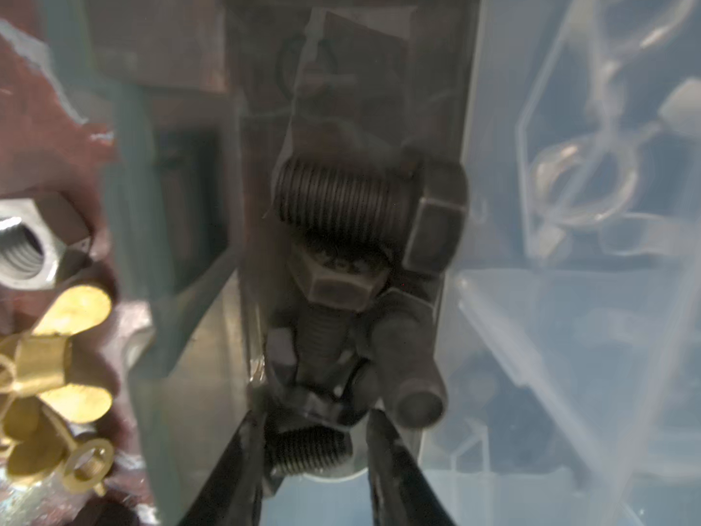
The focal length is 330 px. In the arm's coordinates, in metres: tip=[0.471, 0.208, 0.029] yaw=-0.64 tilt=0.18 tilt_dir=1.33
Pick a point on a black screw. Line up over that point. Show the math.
Black screw: at (314, 448)
Going straight down, the gripper lands at: (309, 408)
Offset right in the image ≈ 0.002 m
Offset up in the image ≈ -0.010 m
Image right, in the arm's axes = (cos(yaw), sin(yaw)) = (cos(-0.64), sin(-0.64)) = (0.802, -0.597)
Image up, in the arm's axes = (-sin(yaw), cos(yaw)) = (0.597, 0.802)
Move = offset right × image right + offset up × image up = 0.002 × (0.802, -0.597) + (-0.010) × (0.597, 0.802) = (-0.004, -0.009) m
Target = tip + move = (0.471, 0.208) + (-0.004, -0.009) = (0.467, 0.199) m
Distance to move = √((-0.004)² + (-0.009)²) = 0.010 m
Lined up before moving (within 0.02 m)? 0.010 < 0.02, so yes
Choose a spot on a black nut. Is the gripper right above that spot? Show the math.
Black nut: at (340, 278)
Going straight down, the gripper lands at: (309, 408)
Offset right in the image ≈ 0.009 m
Offset up in the image ≈ 0.047 m
Image right, in the arm's axes = (cos(yaw), sin(yaw)) = (cos(-0.64), sin(-0.64)) = (0.802, -0.597)
Image up, in the arm's axes = (-sin(yaw), cos(yaw)) = (0.597, 0.802)
Move = offset right × image right + offset up × image up = 0.009 × (0.802, -0.597) + 0.047 × (0.597, 0.802) = (0.035, 0.032) m
Target = tip + move = (0.471, 0.208) + (0.035, 0.032) = (0.506, 0.240) m
Distance to move = √(0.035² + 0.032²) = 0.047 m
Lined up (within 0.02 m)? 0.047 ≥ 0.02, so no
